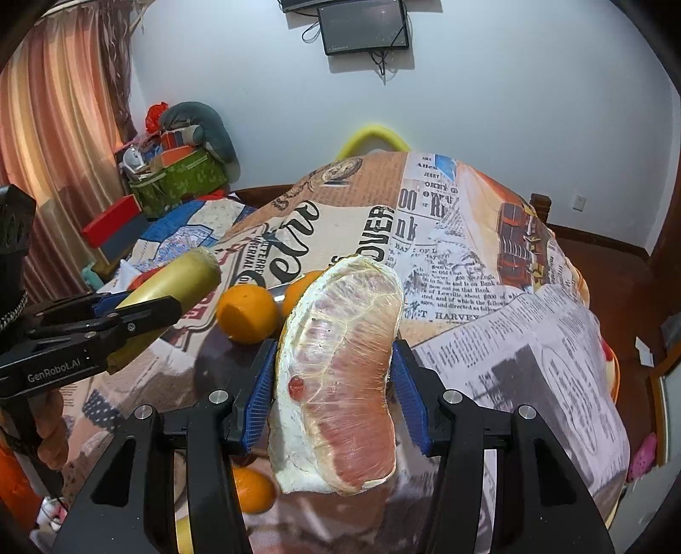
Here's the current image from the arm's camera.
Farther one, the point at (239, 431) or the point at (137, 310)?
The point at (137, 310)

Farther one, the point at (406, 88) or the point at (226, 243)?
The point at (406, 88)

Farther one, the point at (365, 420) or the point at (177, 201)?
The point at (177, 201)

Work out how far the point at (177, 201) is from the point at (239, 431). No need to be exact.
1.58 m

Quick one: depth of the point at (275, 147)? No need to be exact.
1.39 m

